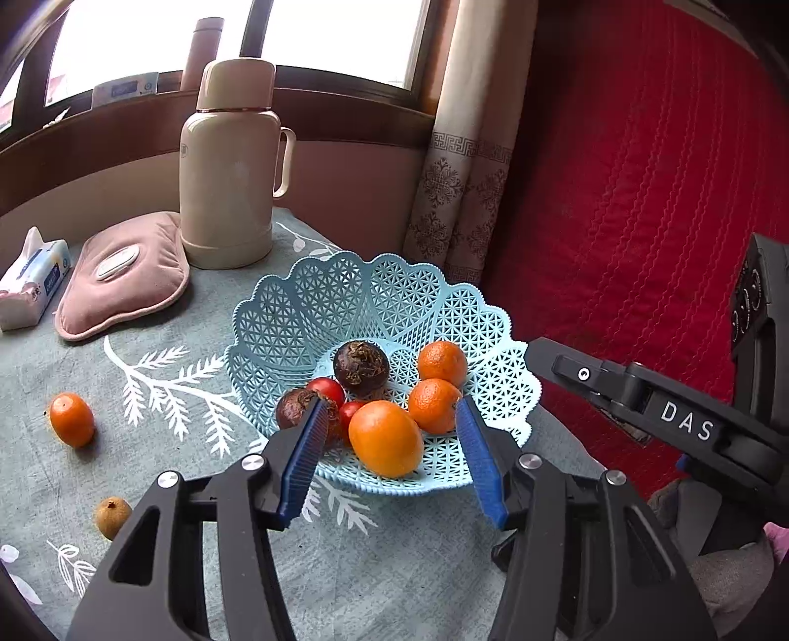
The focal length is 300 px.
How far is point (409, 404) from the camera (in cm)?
19.8
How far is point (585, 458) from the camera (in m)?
0.205
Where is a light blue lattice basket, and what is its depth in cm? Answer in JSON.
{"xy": [291, 328], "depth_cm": 23.5}
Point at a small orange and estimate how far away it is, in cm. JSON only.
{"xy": [384, 437], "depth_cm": 14.6}
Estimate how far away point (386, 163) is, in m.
0.738
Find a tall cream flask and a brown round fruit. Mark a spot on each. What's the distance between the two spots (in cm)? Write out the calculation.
Tall cream flask: pixel (231, 139), depth ≈ 23.5 cm
Brown round fruit: pixel (360, 361), depth ≈ 21.5 cm
Gap in the image plane ≈ 25.8 cm
Depth gap = 23.5 - 21.5 = 2.0 cm
Straight-line distance = √(gap in the image plane² + depth gap²) = √(25.8² + 2.0²) = 25.9 cm
